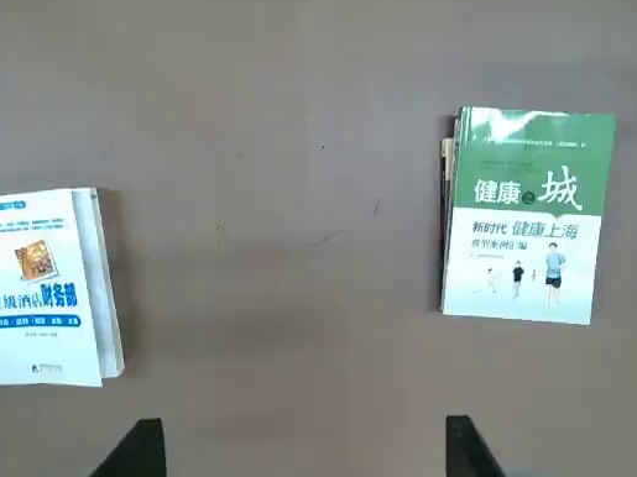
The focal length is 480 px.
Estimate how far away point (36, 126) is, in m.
0.58
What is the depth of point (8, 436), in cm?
63.9
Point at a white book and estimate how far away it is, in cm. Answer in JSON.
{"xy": [37, 286], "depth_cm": 57.4}
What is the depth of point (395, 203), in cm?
58.7
